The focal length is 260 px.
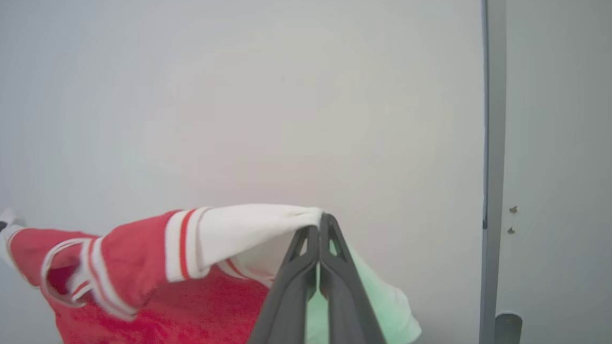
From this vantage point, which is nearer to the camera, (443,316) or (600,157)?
(600,157)

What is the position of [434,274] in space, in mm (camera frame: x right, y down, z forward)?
(187, 150, 371)

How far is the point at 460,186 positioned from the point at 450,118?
86 millimetres

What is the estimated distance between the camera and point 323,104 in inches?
14.24

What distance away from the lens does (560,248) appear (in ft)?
1.081

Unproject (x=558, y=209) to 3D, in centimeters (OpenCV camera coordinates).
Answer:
(32.6, 4.9, 31.5)

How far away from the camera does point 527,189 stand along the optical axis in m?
0.318

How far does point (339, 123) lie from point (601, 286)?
1.463 ft

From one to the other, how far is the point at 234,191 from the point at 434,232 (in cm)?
29.9

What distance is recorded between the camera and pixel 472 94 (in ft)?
1.031

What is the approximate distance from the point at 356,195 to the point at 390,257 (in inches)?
4.41

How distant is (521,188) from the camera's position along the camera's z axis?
1.050ft

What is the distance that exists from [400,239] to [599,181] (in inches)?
10.19

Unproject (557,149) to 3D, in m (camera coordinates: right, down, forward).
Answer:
(0.312, -0.028, 0.304)

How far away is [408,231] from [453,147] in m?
0.126

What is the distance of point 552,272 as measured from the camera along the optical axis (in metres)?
0.346

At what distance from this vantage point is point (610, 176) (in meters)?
0.291

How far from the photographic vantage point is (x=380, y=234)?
0.368m

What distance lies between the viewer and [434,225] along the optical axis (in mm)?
343
